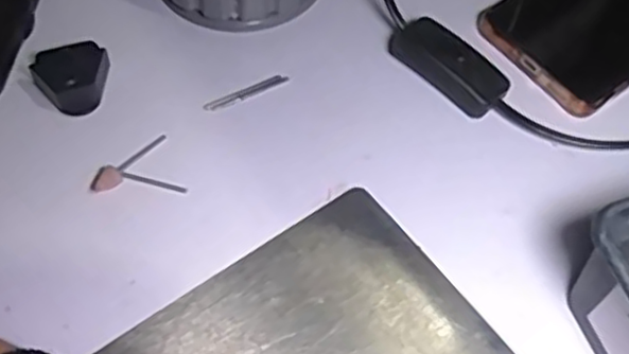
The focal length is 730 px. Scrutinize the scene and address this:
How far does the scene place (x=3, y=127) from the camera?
355mm

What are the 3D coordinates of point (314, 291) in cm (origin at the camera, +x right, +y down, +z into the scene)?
(-0.1, 5.2, 32.4)

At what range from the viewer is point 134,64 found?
384 millimetres

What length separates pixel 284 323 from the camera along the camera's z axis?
316mm

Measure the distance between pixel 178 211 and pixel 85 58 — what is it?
3.91 inches

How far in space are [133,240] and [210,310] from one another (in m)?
0.051

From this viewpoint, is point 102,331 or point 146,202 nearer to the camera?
point 102,331

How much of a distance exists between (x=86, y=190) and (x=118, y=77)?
68 mm

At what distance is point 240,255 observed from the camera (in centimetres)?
33.2

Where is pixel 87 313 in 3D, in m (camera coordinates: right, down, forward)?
(-0.100, 0.060, 0.309)

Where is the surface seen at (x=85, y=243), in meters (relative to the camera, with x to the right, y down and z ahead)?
(-0.106, 0.031, 0.327)

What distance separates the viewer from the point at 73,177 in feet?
1.123

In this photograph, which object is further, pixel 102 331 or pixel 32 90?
pixel 32 90

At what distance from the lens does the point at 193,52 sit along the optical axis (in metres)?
0.391

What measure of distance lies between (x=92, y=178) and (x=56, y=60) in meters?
0.073

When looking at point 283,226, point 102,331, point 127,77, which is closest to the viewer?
point 102,331

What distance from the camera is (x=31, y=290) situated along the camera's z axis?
313 mm

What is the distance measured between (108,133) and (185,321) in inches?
4.28

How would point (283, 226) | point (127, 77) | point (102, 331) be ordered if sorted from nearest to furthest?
point (102, 331)
point (283, 226)
point (127, 77)

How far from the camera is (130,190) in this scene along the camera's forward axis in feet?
1.137

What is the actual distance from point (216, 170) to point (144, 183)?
3.6cm

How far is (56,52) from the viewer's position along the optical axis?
14.68 inches

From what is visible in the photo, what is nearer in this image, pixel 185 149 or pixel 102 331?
pixel 102 331
